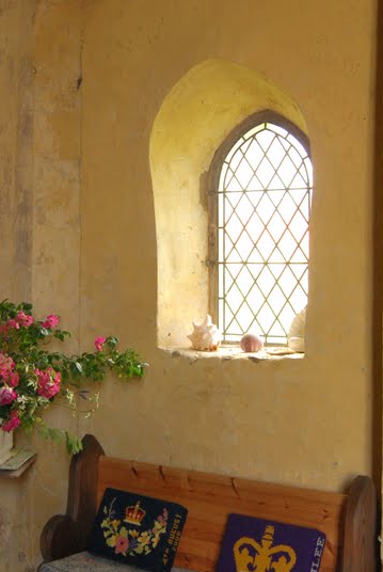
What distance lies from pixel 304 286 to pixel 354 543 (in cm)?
143

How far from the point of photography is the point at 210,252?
16.8 ft

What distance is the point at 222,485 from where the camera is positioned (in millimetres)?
4411

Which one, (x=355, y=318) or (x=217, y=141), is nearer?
(x=355, y=318)

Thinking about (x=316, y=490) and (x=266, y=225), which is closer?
(x=316, y=490)

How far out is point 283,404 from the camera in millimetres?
4357

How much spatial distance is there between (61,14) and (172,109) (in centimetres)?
85

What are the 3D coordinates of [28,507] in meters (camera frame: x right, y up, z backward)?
(-0.91, -1.23, -4.94)

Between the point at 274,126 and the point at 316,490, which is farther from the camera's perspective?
the point at 274,126

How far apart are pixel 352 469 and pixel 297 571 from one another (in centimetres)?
53

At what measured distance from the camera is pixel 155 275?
15.8 feet

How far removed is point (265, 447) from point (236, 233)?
4.20 ft

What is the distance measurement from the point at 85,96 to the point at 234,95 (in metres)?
0.85

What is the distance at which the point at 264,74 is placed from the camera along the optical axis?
4403 millimetres

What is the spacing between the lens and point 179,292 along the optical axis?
4978 millimetres

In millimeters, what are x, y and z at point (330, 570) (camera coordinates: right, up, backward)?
(621, -1274, -4044)

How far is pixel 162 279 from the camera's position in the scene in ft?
15.9

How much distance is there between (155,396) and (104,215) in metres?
1.05

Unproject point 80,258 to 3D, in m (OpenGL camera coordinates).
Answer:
(-0.63, 0.15, -5.05)

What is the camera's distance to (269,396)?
14.5 feet

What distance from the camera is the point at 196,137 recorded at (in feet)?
16.5
